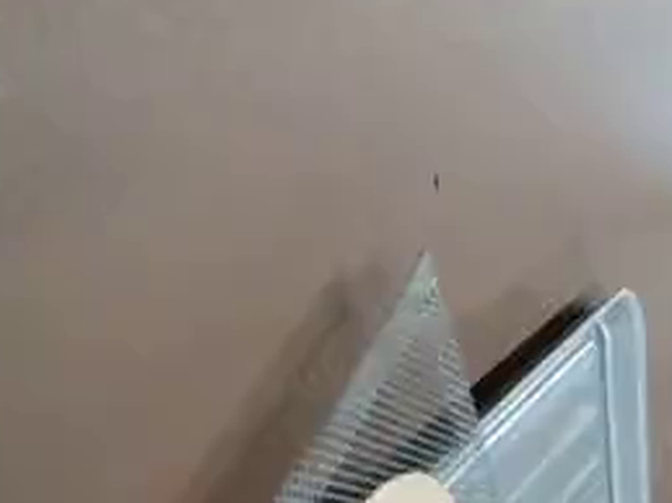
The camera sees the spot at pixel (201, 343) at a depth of 7.4 in.
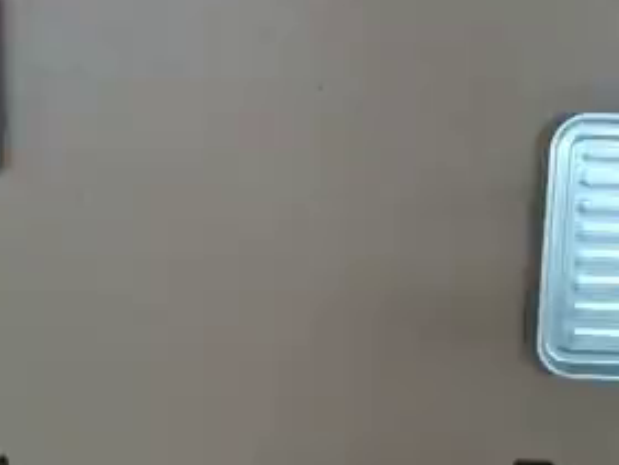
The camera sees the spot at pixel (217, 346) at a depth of 26.0 in.
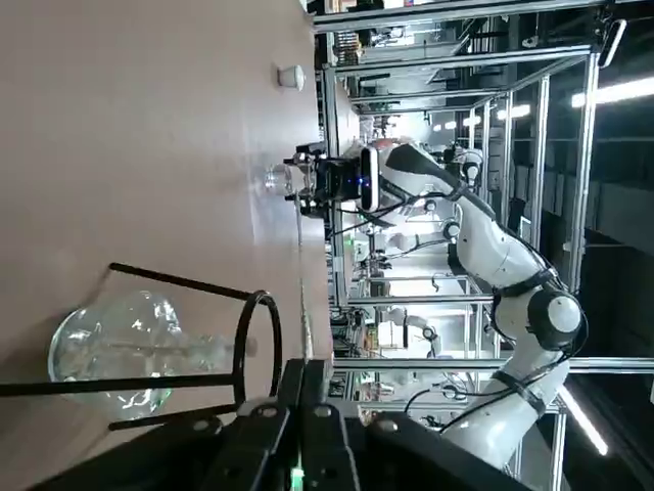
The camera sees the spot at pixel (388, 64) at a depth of 72.6 in.
